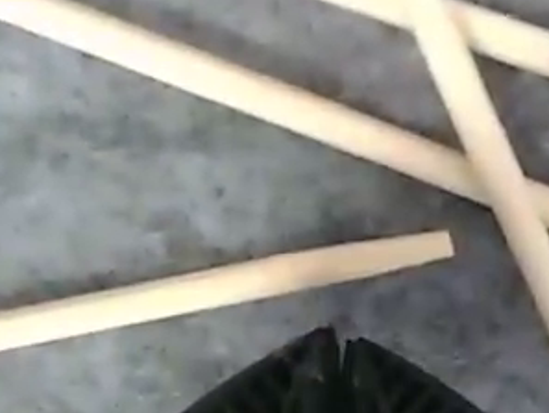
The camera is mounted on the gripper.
- What depth would a depth sensor at the camera report for pixel <457, 41>? Use cm. Number only.
= 11.6
- Pixel <58, 276> is how far from the camera? Use cm. Number only.
= 13.2
- If I'm looking through this camera, how far away is pixel <134, 325>? Use cm. Number only.
= 13.5
- How far away from the viewer does pixel <283, 252> sit? Use cm. Number only.
= 12.9
